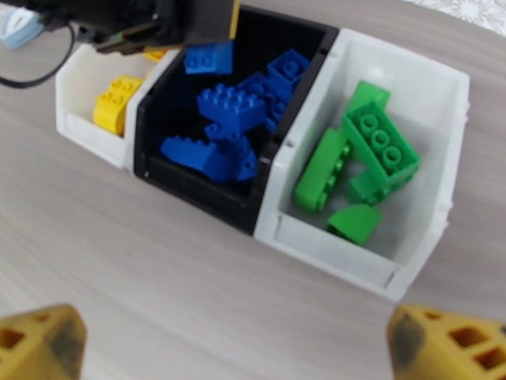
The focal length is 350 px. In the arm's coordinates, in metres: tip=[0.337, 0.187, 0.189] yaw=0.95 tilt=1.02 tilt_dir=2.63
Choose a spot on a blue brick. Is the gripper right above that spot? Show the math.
Blue brick: at (211, 57)
Where the gripper would land: (285, 338)
Gap right in the picture ≈ -0.036 m
Gap up in the picture ≈ 0.187 m
Picture right, in the arm's axes = (cos(yaw), sin(yaw)) = (cos(0.95), sin(0.95)) = (0.582, 0.813)
Picture up, in the arm's axes = (-sin(yaw), cos(yaw)) = (-0.813, 0.582)
Move = gap right · picture right + gap up · picture up = -0.036 · (0.582, 0.813) + 0.187 · (-0.813, 0.582) = (-0.173, 0.080) m
Target = tip + move = (0.337, 0.187) + (-0.173, 0.080) = (0.164, 0.267) m
Length of the move = √((-0.173)² + 0.080²) = 0.191 m
Lined up (within 0.02 m)? 0.191 ≥ 0.02, so no
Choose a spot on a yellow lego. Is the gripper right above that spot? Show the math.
Yellow lego: at (110, 105)
Where the gripper would land: (285, 338)
Gap right in the picture ≈ -0.147 m
Gap up in the picture ≈ 0.197 m
Picture right, in the arm's axes = (cos(yaw), sin(yaw)) = (cos(0.95), sin(0.95)) = (0.582, 0.813)
Picture up, in the arm's axes = (-sin(yaw), cos(yaw)) = (-0.813, 0.582)
Move = gap right · picture right + gap up · picture up = -0.147 · (0.582, 0.813) + 0.197 · (-0.813, 0.582) = (-0.246, -0.005) m
Target = tip + move = (0.337, 0.187) + (-0.246, -0.005) = (0.091, 0.182) m
Length of the move = √((-0.246)² + (-0.005)²) = 0.246 m
Lined up (within 0.02 m)? 0.246 ≥ 0.02, so no
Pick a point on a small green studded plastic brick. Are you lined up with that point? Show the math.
Small green studded plastic brick: at (315, 184)
Where the gripper would land: (285, 338)
Gap right in the picture ≈ 0.031 m
Gap up in the picture ≈ 0.110 m
Picture right, in the arm's axes = (cos(yaw), sin(yaw)) = (cos(0.95), sin(0.95)) = (0.582, 0.813)
Picture up, in the arm's axes = (-sin(yaw), cos(yaw)) = (-0.813, 0.582)
Move = gap right · picture right + gap up · picture up = 0.031 · (0.582, 0.813) + 0.110 · (-0.813, 0.582) = (-0.071, 0.089) m
Target = tip + move = (0.337, 0.187) + (-0.071, 0.089) = (0.266, 0.276) m
Length of the move = √((-0.071)² + 0.089²) = 0.114 m
Lined up (within 0.02 m)? 0.114 ≥ 0.02, so no
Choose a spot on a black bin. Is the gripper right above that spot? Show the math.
Black bin: at (167, 112)
Where the gripper would land: (285, 338)
Gap right in the picture ≈ -0.086 m
Gap up in the picture ≈ 0.178 m
Picture right, in the arm's axes = (cos(yaw), sin(yaw)) = (cos(0.95), sin(0.95)) = (0.582, 0.813)
Picture up, in the arm's axes = (-sin(yaw), cos(yaw)) = (-0.813, 0.582)
Move = gap right · picture right + gap up · picture up = -0.086 · (0.582, 0.813) + 0.178 · (-0.813, 0.582) = (-0.195, 0.034) m
Target = tip + move = (0.337, 0.187) + (-0.195, 0.034) = (0.142, 0.221) m
Length of the move = √((-0.195)² + 0.034²) = 0.198 m
Lined up (within 0.02 m)? 0.198 ≥ 0.02, so no
